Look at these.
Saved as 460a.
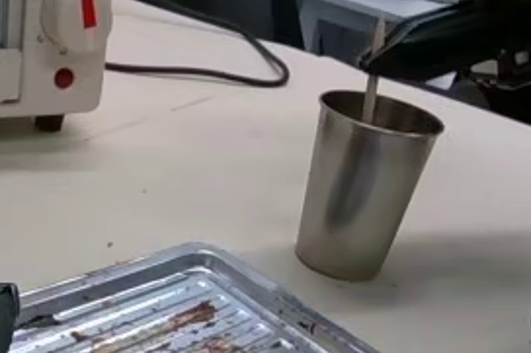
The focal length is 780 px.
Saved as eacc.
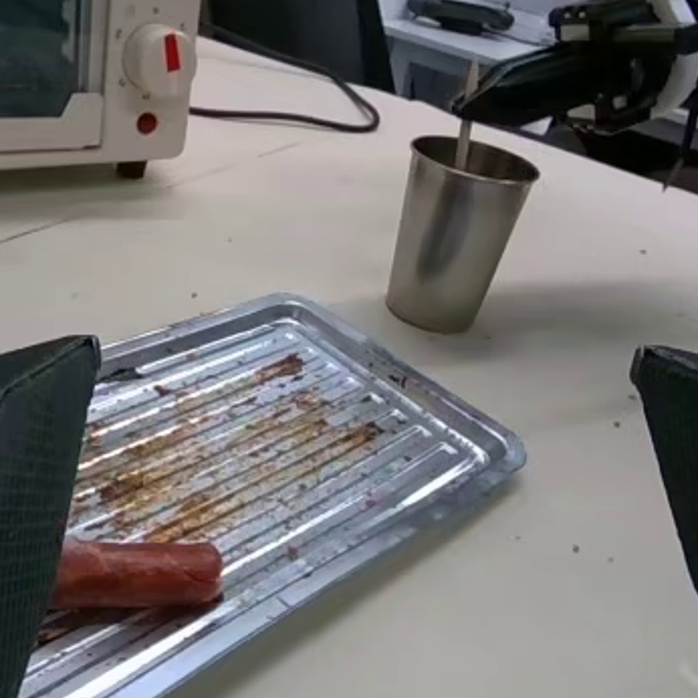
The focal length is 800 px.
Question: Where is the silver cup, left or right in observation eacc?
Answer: Right.

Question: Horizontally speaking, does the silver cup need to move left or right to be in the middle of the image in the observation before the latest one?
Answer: Left.

